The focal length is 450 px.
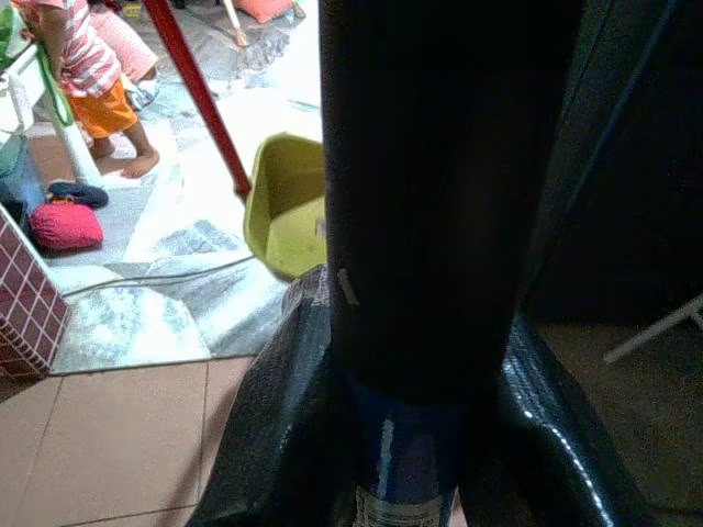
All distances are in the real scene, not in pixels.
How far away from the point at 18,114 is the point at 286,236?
0.677 m

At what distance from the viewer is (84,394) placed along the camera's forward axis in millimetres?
866

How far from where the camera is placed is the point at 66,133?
116.9 cm

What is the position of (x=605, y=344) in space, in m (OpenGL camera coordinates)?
(0.544, -0.185, -0.972)

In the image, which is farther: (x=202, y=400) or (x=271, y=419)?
(x=202, y=400)

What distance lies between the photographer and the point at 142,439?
32.14 inches

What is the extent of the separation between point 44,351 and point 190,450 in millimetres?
370

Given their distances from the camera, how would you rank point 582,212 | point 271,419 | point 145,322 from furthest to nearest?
point 145,322 > point 582,212 > point 271,419

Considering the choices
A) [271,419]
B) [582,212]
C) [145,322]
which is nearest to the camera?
[271,419]

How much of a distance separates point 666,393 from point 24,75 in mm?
1502

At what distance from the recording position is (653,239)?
0.830 m

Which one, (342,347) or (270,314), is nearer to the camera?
(342,347)

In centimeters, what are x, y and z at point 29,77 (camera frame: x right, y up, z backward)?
(-72.7, 40.6, -99.4)

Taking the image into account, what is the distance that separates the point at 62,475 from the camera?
77.5 centimetres

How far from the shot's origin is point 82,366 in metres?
0.906

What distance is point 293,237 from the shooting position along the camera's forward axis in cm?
74.2

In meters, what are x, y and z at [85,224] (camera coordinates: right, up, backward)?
(-0.677, 0.087, -1.117)

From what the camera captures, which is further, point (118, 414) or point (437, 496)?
point (118, 414)

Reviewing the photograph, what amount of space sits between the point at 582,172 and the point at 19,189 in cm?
126.5

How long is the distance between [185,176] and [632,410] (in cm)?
128.1

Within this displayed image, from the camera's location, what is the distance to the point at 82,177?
1.250 meters

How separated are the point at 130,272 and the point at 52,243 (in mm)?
214

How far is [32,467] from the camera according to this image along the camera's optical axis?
78.1 cm
